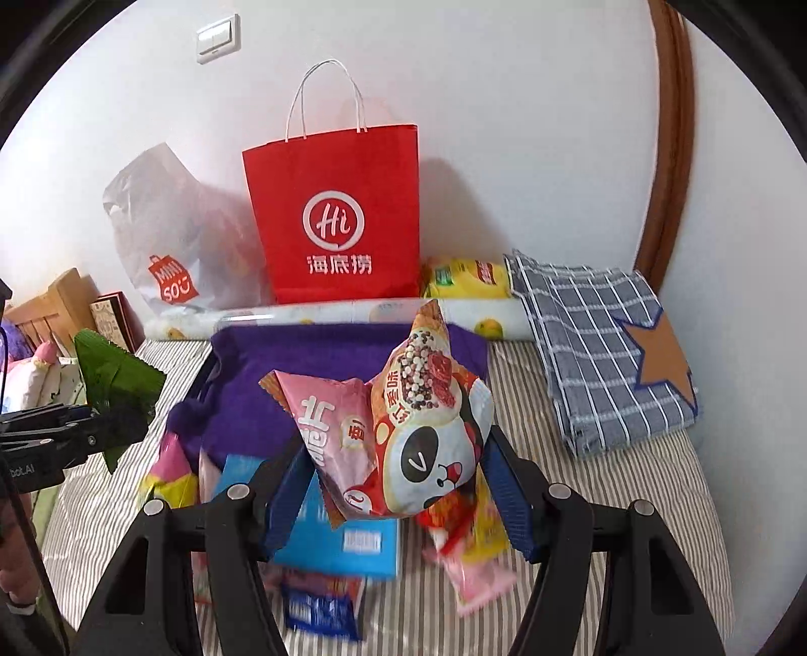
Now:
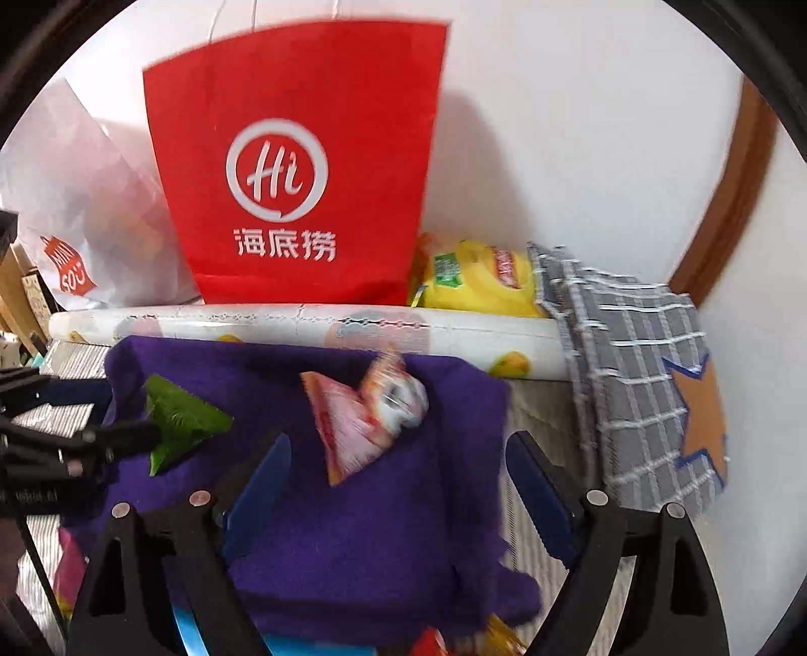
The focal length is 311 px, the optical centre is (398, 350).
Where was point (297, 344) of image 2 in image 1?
[352, 321]
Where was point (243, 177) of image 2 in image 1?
[314, 224]
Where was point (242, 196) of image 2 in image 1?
[314, 236]
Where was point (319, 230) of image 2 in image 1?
[361, 254]
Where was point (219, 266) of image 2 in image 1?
[297, 280]
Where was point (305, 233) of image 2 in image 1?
[353, 257]
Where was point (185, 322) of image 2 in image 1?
[274, 314]
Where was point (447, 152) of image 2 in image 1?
[437, 199]
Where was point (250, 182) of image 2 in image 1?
[318, 227]
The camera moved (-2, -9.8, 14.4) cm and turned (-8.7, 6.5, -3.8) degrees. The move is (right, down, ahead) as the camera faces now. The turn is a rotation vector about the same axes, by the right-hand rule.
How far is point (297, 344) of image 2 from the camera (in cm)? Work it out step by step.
In image 1: (352, 321)
Lens distortion: small
Without the rotation = (352, 321) rotated by (8.7, -6.5, 3.8) degrees = (317, 267)
Shift in y = 267 - 344 = -77 px
Pixels from centre = 267 - 350 = -83 px
Depth = (focal length · move down - pixels from centre · move ahead) / shift = (311 · (-9.8) - (-83) · 14.4) / (-77) = (-3047.8 - (-1195.2)) / (-77) = -1852.6 / (-77) = 24.1 cm
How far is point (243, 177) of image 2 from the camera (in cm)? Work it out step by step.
In image 1: (314, 224)
Lens distortion: too large to triangulate
Depth by eye ≈ 18.7 cm
